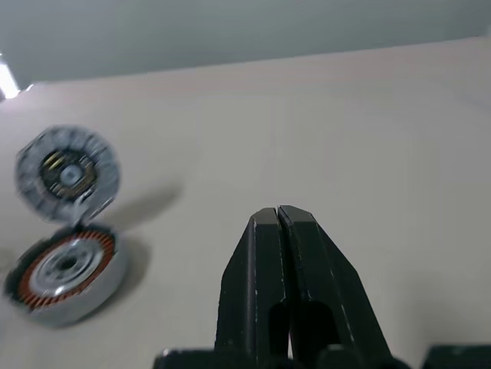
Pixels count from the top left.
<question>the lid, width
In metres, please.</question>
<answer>0.086 m</answer>
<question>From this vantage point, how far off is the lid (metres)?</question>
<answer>0.282 m</answer>
